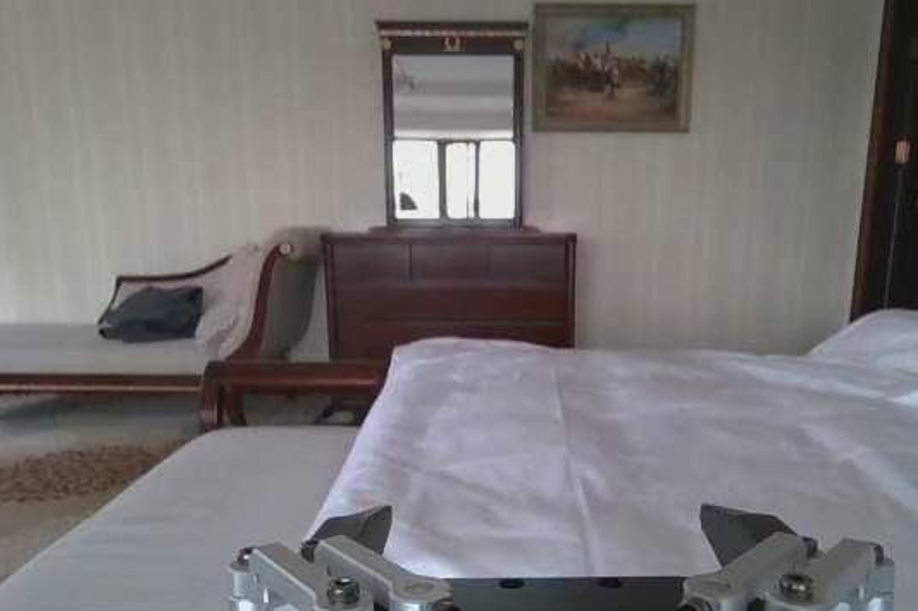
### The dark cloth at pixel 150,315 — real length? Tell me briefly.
Maybe 0.45 metres.

